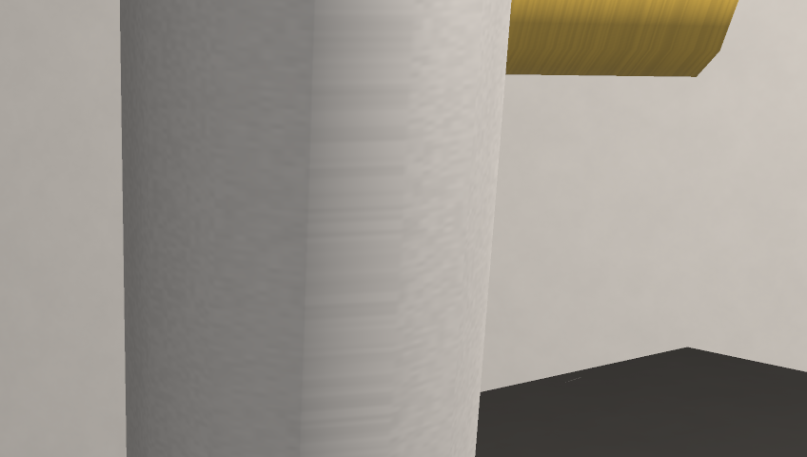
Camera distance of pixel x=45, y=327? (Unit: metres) 2.50
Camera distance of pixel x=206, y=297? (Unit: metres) 0.21
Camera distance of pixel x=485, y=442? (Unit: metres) 1.03
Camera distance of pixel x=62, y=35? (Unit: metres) 2.42
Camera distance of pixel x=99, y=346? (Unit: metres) 2.48
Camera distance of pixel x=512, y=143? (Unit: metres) 2.28
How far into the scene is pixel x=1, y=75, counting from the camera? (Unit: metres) 2.45
